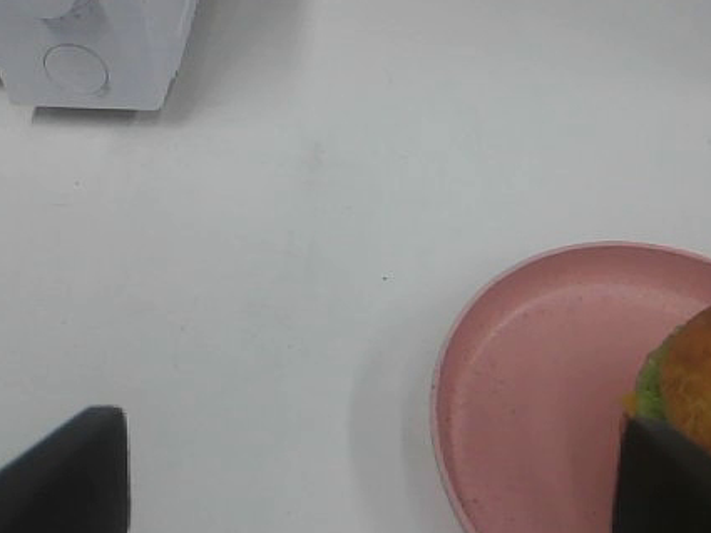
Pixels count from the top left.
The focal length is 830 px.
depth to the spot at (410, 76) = 22 in.
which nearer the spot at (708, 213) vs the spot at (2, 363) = The spot at (2, 363).
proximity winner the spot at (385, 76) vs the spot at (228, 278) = The spot at (228, 278).
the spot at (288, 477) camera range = 15 in.
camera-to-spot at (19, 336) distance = 17 in.
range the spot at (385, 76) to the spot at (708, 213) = 9 in.
